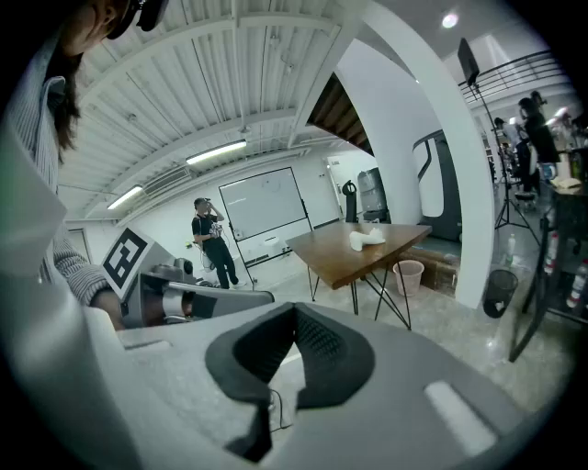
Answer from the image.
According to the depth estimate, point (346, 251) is 0.6 m from the camera.
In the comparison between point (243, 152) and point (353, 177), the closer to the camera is point (243, 152).
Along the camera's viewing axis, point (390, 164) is 1.2 m out.
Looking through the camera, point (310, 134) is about 3.1 m away.
